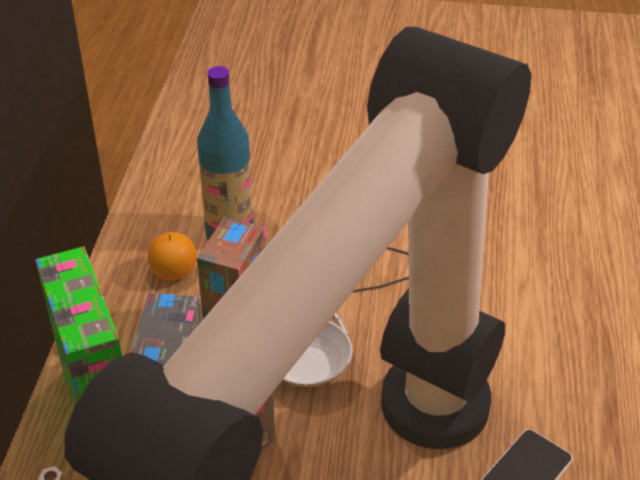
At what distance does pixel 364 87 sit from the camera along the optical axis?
196.1cm

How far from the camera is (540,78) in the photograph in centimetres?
198.6

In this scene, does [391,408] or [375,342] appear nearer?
[391,408]

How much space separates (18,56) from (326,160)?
68.8 centimetres

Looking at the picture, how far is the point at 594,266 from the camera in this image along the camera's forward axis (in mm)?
1614

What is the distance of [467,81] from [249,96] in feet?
3.356

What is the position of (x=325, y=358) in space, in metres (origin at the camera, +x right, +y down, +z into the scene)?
(0.008, 0.165, 1.471)

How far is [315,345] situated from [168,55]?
2.422 m

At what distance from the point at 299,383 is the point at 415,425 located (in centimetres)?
16.3

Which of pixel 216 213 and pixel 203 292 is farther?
pixel 216 213

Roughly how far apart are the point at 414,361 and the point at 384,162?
0.422 metres

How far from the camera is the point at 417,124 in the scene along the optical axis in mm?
955

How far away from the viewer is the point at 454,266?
1.147 metres

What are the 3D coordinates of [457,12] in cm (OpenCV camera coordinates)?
(28.1, -46.5, 215.9)

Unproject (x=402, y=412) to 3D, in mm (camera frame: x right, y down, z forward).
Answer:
(106, 223, 1364)

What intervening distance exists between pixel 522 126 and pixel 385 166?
3.269 ft

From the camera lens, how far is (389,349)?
51.46 inches

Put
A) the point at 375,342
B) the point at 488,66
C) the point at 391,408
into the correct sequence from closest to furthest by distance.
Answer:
the point at 488,66, the point at 391,408, the point at 375,342

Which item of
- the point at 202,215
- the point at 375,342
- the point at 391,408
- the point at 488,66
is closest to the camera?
the point at 488,66

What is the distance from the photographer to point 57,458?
1.351 metres

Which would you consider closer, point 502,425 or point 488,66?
point 488,66

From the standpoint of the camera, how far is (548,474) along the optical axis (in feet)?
4.353

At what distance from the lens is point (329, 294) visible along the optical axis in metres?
0.899
